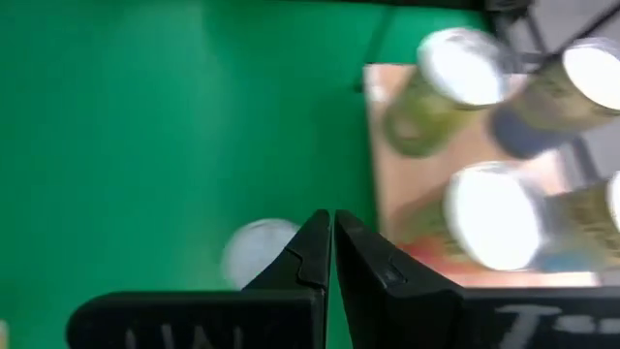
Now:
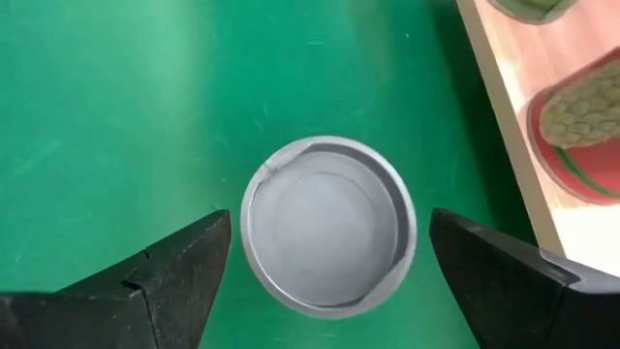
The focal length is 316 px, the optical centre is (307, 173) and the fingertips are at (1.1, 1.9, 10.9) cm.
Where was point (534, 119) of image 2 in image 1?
[394, 223]
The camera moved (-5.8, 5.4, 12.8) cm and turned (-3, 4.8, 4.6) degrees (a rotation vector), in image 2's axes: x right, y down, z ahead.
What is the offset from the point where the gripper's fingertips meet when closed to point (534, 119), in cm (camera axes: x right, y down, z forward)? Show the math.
Same point in image 1: (394, 223)
Lens distortion: small
Corrected for the turn = (394, 223) rotated by (3, -4.8, -4.6) degrees = (369, 199)
Parallax in x = 369 − 534 = -165 px
Pixels from centre = 369 − 307 = 62 px
Depth = (focal length × move right − pixels from centre × move ahead) / parallax = (316 × (-5.8) − 62 × 12.8) / (-165) = (-1832.8 − 793.6) / (-165) = -2626.4 / (-165) = 15.9 cm
Right of the camera ≈ 11.6 cm
Down from the camera ≈ -2.7 cm
Offset = (right, down, depth) − fingertips = (11.6, -2.7, 15.9) − (1.1, 1.9, 10.9) = (10.5, -4.6, 5.0) cm
If I closed now, would that point be between the fingertips? no
